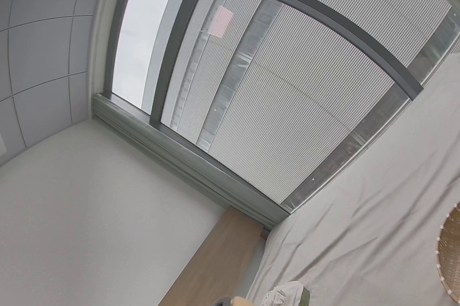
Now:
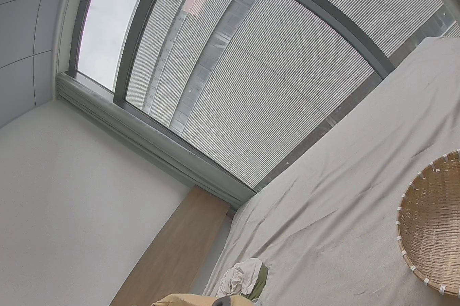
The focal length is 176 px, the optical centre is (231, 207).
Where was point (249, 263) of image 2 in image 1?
[290, 286]
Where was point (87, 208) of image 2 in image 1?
[125, 227]
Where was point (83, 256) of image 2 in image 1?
[120, 273]
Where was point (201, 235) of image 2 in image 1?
[236, 255]
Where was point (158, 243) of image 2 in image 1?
[195, 263]
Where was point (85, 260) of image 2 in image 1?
[122, 277]
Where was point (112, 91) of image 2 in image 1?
[148, 113]
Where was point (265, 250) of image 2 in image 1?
[305, 274]
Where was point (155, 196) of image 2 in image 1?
[190, 216]
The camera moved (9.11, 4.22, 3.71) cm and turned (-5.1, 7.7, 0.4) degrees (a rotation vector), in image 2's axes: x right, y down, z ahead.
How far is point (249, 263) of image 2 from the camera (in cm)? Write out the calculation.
Same point in image 1: (290, 286)
Lens distortion: too large to triangulate
Estimated depth ≈ 77.3 cm
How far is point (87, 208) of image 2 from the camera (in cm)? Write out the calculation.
Same point in image 1: (125, 227)
Lens distortion: too large to triangulate
Estimated depth ≈ 108.1 cm
